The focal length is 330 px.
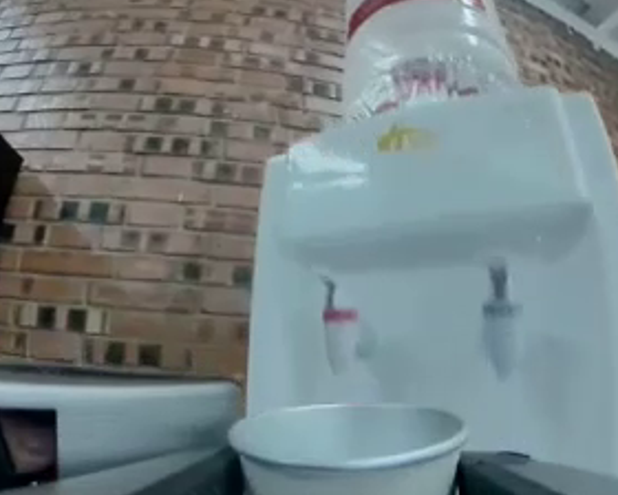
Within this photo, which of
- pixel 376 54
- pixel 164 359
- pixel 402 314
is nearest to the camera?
pixel 402 314

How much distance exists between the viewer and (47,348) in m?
0.584

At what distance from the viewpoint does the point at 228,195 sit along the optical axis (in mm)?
747

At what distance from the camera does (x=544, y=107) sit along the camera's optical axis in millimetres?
200

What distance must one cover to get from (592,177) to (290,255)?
235mm

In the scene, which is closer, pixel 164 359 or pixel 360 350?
pixel 360 350

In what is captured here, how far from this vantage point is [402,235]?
238mm

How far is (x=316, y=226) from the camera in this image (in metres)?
0.268

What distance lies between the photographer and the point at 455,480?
0.071m

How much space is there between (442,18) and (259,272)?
34.9cm

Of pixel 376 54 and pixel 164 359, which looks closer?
pixel 376 54

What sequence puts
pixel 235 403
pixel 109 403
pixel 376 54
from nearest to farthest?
pixel 109 403
pixel 235 403
pixel 376 54

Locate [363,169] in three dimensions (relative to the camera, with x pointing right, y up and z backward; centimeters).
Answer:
(4.2, 6.3, -26.2)

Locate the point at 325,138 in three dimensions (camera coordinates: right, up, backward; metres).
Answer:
(0.014, 0.098, -0.295)

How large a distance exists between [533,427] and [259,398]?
0.675 ft

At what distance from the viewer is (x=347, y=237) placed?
0.840ft

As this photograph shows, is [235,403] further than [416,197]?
No

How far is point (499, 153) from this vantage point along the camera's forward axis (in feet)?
0.679

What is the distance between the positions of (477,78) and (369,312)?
0.858 ft

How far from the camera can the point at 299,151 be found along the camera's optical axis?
30.6cm

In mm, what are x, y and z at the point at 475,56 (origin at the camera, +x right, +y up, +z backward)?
(172, 211, -311)

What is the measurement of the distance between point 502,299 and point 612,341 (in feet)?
0.250

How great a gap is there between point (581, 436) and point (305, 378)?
0.207 meters
